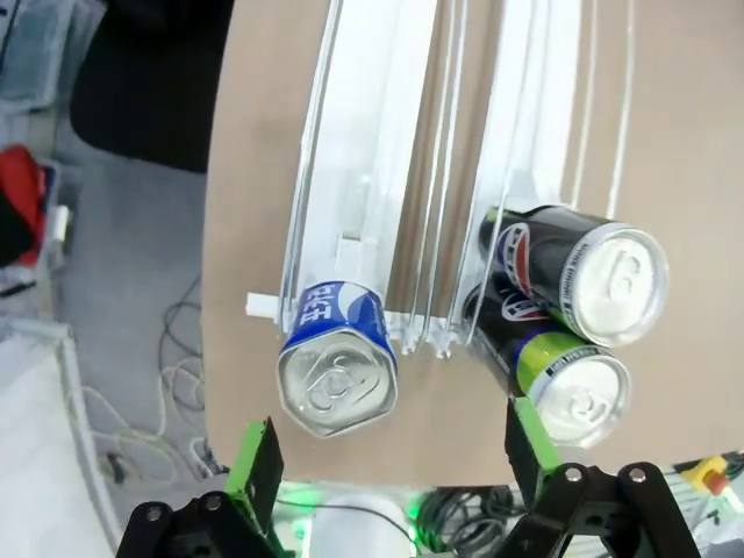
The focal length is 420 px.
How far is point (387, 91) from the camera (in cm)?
26.7
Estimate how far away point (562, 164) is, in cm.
28.9
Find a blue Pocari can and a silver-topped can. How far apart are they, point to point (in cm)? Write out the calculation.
Blue Pocari can: pixel (337, 357), depth ≈ 17.0 cm
Silver-topped can: pixel (598, 270), depth ≈ 16.4 cm
Offset in the image plane ≈ 11.7 cm
Depth offset = 17.0 − 16.4 = 0.6 cm
Straight-line distance = √(offset in the image plane² + depth offset²) = √(11.7² + 0.6²) = 11.7 cm
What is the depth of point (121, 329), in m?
1.22
